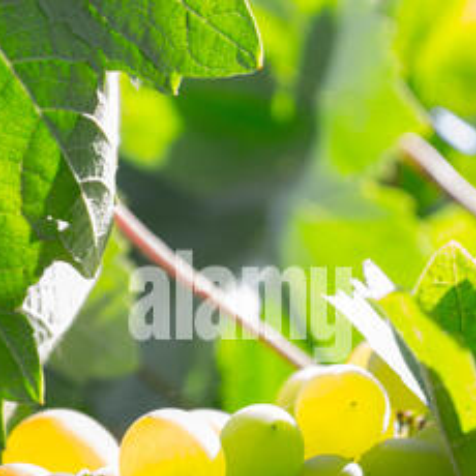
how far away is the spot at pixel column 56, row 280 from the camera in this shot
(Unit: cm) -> Roughly 19.3 cm.
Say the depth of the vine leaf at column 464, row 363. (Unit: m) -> It's about 0.156 m away.
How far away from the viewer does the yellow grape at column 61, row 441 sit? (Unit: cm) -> Roughly 19.8 cm.
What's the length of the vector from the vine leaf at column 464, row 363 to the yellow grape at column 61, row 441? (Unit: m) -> roughly 0.067 m
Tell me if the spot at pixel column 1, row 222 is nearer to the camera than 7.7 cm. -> No.
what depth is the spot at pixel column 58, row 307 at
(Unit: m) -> Around 0.195 m.
